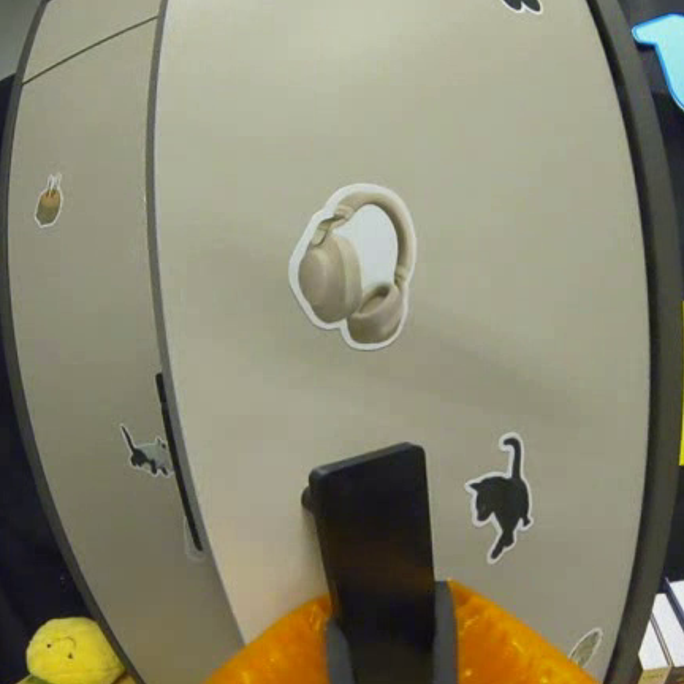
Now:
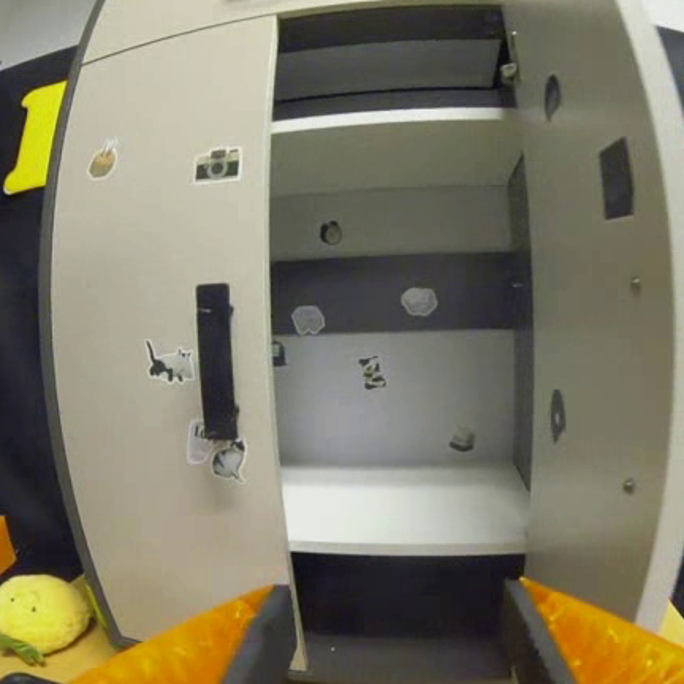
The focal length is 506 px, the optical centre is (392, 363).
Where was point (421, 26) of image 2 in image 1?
hidden
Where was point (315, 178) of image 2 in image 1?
hidden
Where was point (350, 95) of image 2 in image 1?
hidden
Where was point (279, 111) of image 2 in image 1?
hidden
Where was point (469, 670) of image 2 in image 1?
out of view
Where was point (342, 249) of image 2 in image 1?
hidden
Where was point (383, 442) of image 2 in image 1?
hidden
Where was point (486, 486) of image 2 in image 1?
hidden
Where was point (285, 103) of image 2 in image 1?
hidden
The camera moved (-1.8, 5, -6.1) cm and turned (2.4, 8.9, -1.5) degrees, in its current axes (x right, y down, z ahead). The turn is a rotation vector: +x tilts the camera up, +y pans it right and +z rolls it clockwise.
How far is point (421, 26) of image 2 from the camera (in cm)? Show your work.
In image 1: hidden, so can't triangulate
Depth by eye ≈ 44.8 cm
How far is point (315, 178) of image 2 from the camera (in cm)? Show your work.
In image 1: hidden, so can't triangulate
Depth by eye ≈ 60.3 cm
